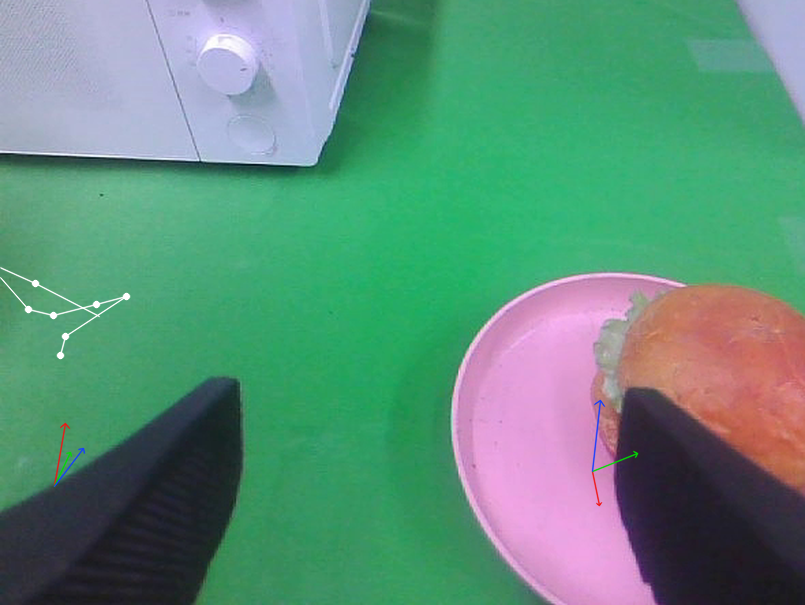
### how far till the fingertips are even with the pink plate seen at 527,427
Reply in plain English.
21.8 cm along the approach axis.

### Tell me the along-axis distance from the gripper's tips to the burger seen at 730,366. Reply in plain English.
15.5 cm.

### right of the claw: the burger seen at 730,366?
yes

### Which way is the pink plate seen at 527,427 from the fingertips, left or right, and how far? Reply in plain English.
For the pink plate seen at 527,427: 5.5 cm right.

